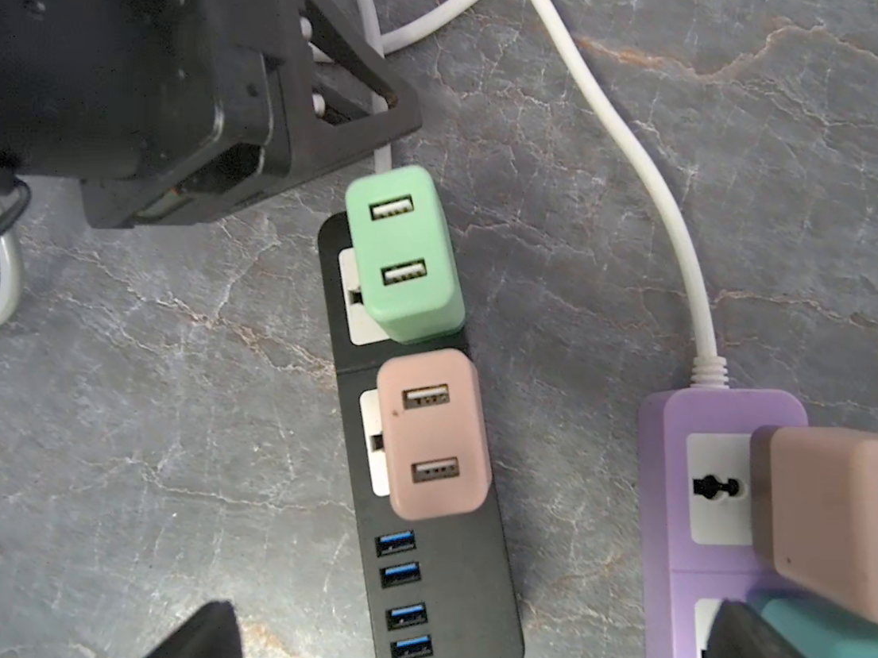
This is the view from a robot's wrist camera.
<question>If tape were laid horizontally from the left edge of the picture, which would it reach using less tape, the purple power strip at pixel x=694, y=571 or the black power strip at pixel x=445, y=621?</question>
<answer>the black power strip</answer>
<question>Answer false or true: the purple power strip at pixel x=694, y=571 is to the left of the black power strip at pixel x=445, y=621.</question>
<answer>false</answer>
